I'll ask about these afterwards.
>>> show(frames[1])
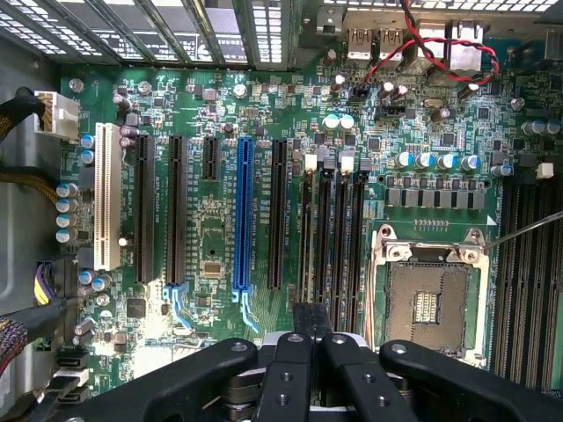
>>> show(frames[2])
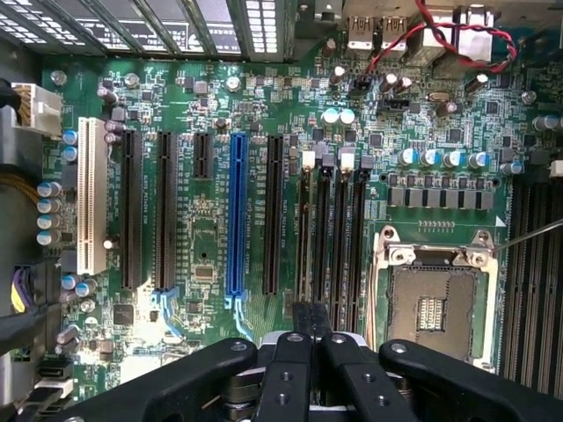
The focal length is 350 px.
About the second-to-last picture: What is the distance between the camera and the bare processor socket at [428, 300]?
Approximately 21.5 cm.
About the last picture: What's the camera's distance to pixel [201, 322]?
20.3 cm, roughly.
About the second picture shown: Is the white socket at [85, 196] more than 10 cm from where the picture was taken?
yes
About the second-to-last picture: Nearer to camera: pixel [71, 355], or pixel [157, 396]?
Pixel [157, 396] sits closer.
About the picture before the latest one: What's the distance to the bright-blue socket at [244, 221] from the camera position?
Around 20.7 cm.
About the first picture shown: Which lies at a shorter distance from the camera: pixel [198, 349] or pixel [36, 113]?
I'd say pixel [36, 113].
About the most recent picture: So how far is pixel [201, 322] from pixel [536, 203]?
I get 20.5 cm.
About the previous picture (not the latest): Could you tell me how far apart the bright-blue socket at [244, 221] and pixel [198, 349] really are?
Somewhere around 8.6 cm.
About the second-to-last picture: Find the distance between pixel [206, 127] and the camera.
I'd estimate 20.9 cm.
